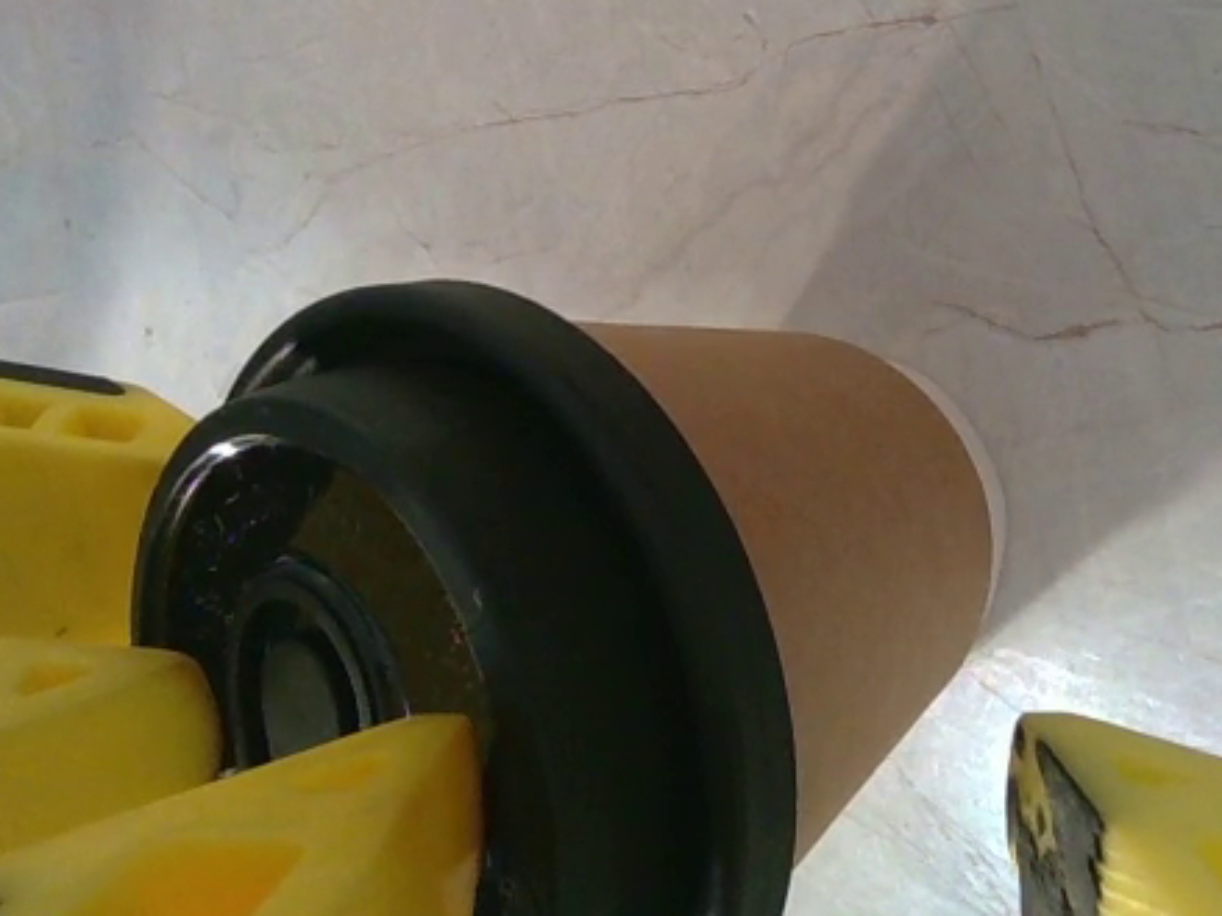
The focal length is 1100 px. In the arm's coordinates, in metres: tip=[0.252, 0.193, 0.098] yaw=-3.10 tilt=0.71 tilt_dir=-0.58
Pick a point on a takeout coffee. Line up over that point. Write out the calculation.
Takeout coffee: pixel (825, 494)
Going straight down, the gripper lands at: (755, 763)
Gap right in the image ~ -0.012 m (as if seen from straight overhead; perspective puts the point's pixel right of the landing spot)
Gap up in the image ~ 0.017 m
Image right, in the arm's axes = (cos(yaw), sin(yaw)) = (cos(-3.10), sin(-3.10)) = (-0.999, -0.042)
Image up, in the arm's axes = (-sin(yaw), cos(yaw)) = (0.042, -0.999)
Move = gap right * image right + gap up * image up = -0.012 * (-0.999, -0.042) + 0.017 * (0.042, -0.999) = (0.013, -0.016) m
Goal = tip + move = (0.252, 0.193) + (0.013, -0.016) = (0.265, 0.177) m
Distance to move = sqrt(0.013**2 + (-0.016)**2) = 0.021 m
Lined up before moving (within 0.02 m)? 0.021 >= 0.02, so no
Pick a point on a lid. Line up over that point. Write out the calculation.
Lid: pixel (463, 605)
Going straight down, the gripper lands at: (755, 763)
Gap right in the image ~ -0.019 m
Gap up in the image ~ 0.015 m
Image right, in the arm's axes = (cos(yaw), sin(yaw)) = (cos(-3.10), sin(-3.10)) = (-0.999, -0.042)
Image up, in the arm's axes = (-sin(yaw), cos(yaw)) = (0.042, -0.999)
Move = gap right * image right + gap up * image up = -0.019 * (-0.999, -0.042) + 0.015 * (0.042, -0.999) = (0.020, -0.014) m
Goal = tip + move = (0.252, 0.193) + (0.020, -0.014) = (0.272, 0.179) m
Distance to move = sqrt(0.020**2 + (-0.014)**2) = 0.024 m
Lined up before moving (within 0.02 m)? 0.024 >= 0.02, so no
